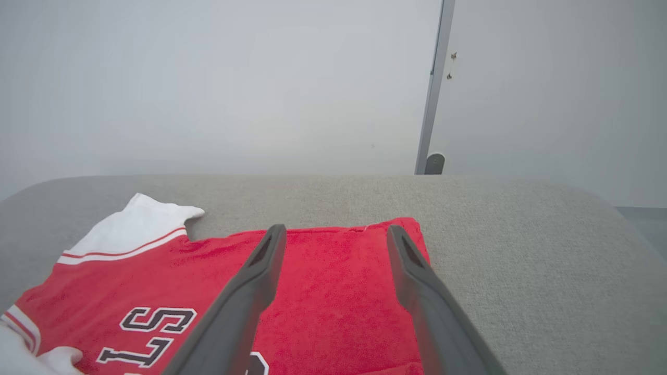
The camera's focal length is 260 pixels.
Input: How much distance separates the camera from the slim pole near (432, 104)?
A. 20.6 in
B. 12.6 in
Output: A
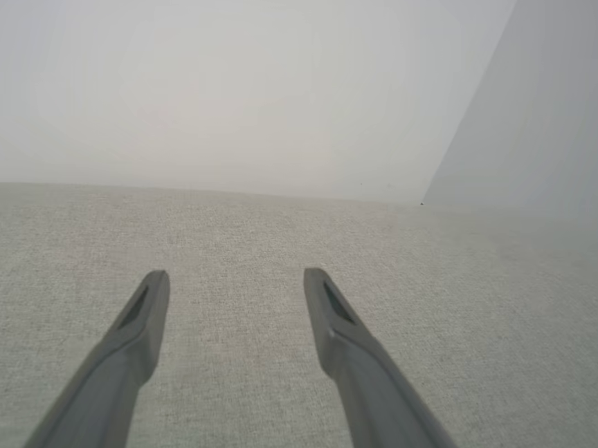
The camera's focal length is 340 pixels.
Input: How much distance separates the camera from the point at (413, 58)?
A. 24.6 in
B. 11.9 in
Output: A
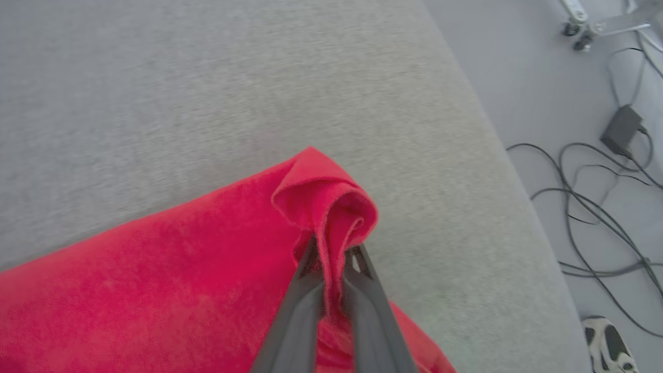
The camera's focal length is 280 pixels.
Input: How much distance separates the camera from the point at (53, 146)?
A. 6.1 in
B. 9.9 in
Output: A
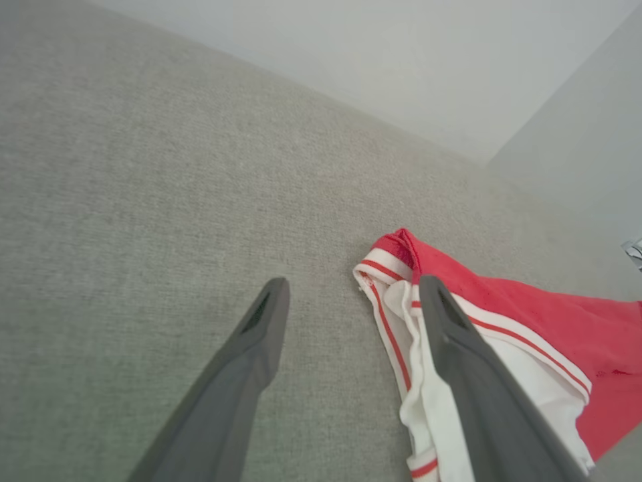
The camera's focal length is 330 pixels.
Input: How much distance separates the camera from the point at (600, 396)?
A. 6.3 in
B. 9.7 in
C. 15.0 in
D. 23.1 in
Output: B
